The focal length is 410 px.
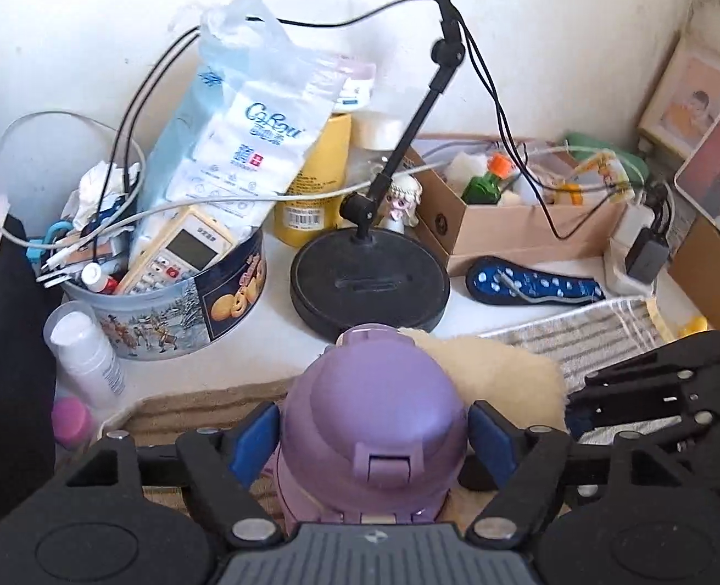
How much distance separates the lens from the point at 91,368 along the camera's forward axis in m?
0.27

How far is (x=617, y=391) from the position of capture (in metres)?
0.15

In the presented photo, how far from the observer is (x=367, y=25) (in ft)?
1.35

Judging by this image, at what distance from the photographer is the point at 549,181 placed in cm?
52.1

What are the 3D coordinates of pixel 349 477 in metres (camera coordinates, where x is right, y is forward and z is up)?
(-0.004, 0.116, -0.056)

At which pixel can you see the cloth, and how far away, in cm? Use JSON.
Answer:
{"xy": [499, 367], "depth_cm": 16.7}

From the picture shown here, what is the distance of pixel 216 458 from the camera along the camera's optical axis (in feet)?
0.27

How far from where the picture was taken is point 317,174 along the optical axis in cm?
41.7

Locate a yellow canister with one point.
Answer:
(318, 185)

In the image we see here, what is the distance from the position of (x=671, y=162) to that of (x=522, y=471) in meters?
0.77

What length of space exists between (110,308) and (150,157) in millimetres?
158

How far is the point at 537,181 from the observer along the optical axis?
0.52 metres

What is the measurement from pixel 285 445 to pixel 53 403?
28.0 cm

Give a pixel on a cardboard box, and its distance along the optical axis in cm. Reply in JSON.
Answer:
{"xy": [521, 218], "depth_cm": 43.1}

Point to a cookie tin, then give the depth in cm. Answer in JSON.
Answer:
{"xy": [197, 295], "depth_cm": 32.5}

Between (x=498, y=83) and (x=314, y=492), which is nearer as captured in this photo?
(x=314, y=492)

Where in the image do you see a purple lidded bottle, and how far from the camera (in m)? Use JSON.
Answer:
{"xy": [379, 415], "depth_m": 0.119}

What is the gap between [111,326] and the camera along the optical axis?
31.3cm

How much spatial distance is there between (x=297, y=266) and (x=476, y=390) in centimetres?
28.5

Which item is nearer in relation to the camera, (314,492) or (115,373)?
(314,492)

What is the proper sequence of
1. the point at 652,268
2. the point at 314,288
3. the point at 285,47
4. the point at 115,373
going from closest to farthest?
the point at 285,47, the point at 115,373, the point at 314,288, the point at 652,268

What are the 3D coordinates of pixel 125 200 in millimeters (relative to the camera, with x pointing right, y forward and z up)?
(-212, 322, 85)

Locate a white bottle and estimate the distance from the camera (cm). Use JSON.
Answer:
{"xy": [88, 356], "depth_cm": 26.5}
